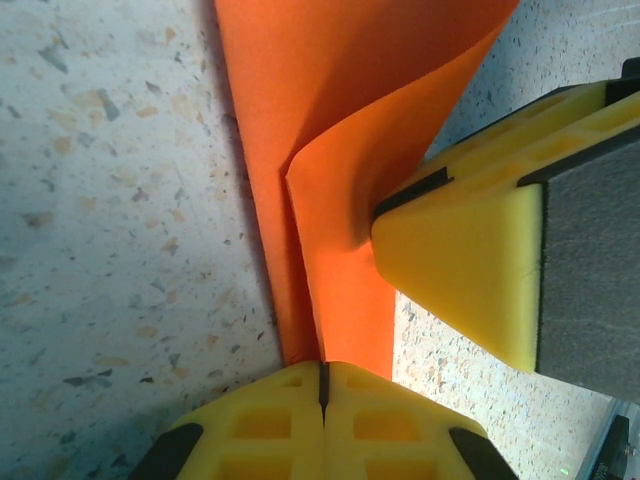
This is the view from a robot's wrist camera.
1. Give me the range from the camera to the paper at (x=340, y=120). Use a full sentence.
The depth of the paper at (x=340, y=120) is 9.0 cm.
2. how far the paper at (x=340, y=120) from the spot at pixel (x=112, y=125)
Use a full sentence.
Taking depth into account, the paper at (x=340, y=120) and the spot at pixel (x=112, y=125) are 4.8 cm apart.
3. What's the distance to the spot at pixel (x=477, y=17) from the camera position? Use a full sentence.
Measured from the camera, the spot at pixel (x=477, y=17) is 11.3 cm away.
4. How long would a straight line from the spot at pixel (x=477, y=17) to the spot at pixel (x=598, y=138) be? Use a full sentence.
Measured point to point, the spot at pixel (x=477, y=17) and the spot at pixel (x=598, y=138) are 7.0 cm apart.
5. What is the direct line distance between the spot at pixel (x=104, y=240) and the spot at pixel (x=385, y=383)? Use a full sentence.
The 3D distance between the spot at pixel (x=104, y=240) and the spot at pixel (x=385, y=383) comes to 5.7 cm.
